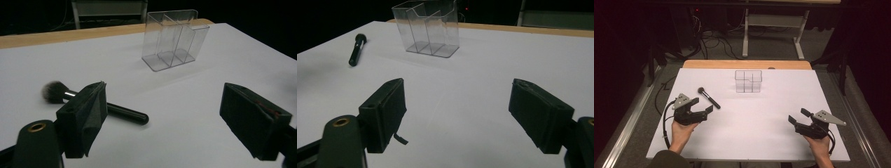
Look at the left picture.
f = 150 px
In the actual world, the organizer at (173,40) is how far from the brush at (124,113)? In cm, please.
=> 16.2
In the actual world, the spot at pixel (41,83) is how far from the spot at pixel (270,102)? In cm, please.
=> 30.0
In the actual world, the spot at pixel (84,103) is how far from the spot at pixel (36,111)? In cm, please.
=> 19.6
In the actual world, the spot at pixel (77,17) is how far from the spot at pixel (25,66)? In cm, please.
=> 137.7
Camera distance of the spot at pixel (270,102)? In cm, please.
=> 7.2
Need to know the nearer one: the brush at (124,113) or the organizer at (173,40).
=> brush
